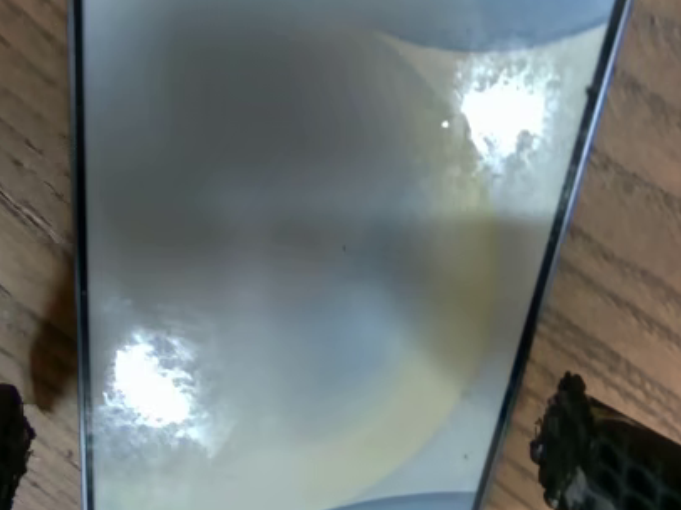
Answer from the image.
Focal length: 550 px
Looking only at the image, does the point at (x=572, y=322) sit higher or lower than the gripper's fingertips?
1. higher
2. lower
1
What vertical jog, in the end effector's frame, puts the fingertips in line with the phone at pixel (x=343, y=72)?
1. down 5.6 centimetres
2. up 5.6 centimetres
2
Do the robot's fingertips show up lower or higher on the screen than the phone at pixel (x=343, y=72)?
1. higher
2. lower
2
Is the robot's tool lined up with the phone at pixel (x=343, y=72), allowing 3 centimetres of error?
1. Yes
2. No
2
